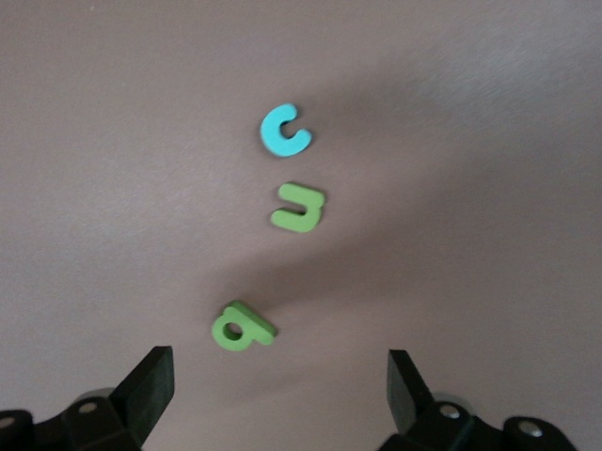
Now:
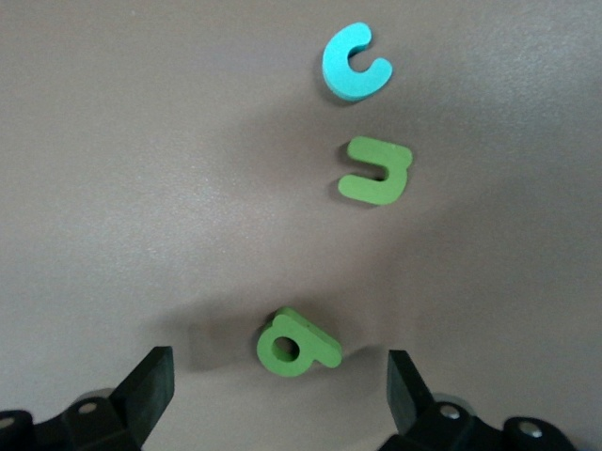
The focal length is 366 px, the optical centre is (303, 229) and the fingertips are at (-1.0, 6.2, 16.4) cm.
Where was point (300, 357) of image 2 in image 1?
[243, 337]
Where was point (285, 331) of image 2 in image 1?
[233, 318]
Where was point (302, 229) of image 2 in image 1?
[246, 245]
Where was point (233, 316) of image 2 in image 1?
[195, 305]
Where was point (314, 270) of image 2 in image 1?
[254, 274]
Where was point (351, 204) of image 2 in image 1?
[281, 230]
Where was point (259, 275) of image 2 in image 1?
[215, 277]
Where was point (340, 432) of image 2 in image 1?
[271, 390]
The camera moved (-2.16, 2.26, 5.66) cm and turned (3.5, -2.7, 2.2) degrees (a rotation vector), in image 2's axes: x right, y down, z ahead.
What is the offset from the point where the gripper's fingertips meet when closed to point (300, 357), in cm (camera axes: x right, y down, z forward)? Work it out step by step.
Same point in image 1: (243, 337)
Lens distortion: small
With the camera's turn undone = (243, 337) rotated by (-3.5, 2.7, -2.2) degrees = (264, 363)
Parallax in x = 264 - 300 = -36 px
Pixels from centre = 264 - 303 = -39 px
Depth = (focal length * move right - pixels from centre * move ahead) / parallax = (366 * (-2.16) - (-39) * 5.66) / (-36) = (-790.56 - (-220.74)) / (-36) = -569.82 / (-36) = 15.8 cm
Right of the camera = (x - centre x) * depth / focal length = (300 - 303) * 15.8 / 366 = -0.1 cm
Down from the camera = (y - centre y) * depth / focal length = (357 - 229) * 15.8 / 366 = 5.5 cm
Offset = (right, down, depth) - fingertips = (-0.1, 5.5, 15.8) - (-1.0, 6.2, 16.4) = (0.9, -0.7, -0.6) cm
Between the fingers? yes
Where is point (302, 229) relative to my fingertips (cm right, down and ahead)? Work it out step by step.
Same point in image 1: (246, 245)
Lens distortion: small
With the camera's turn undone = (246, 245) rotated by (-3.5, 2.7, -2.2) degrees = (264, 269)
Parallax in y = 269 - 229 = 40 px
Pixels from centre = 269 - 229 = 40 px
Depth = (focal length * move down - pixels from centre * move ahead) / parallax = (366 * 2.26 - 40 * 5.66) / 40 = (827.16 - 226.4) / 40 = 600.76 / 40 = 15.0 cm
Right of the camera = (x - centre x) * depth / focal length = (302 - 303) * 15.0 / 366 = 0.0 cm
Down from the camera = (y - centre y) * depth / focal length = (229 - 229) * 15.0 / 366 = 0.0 cm
Offset = (right, down, depth) - fingertips = (0.0, 0.0, 15.0) - (-1.0, 6.2, 16.4) = (1.0, -6.2, -1.4) cm
Between the fingers? no
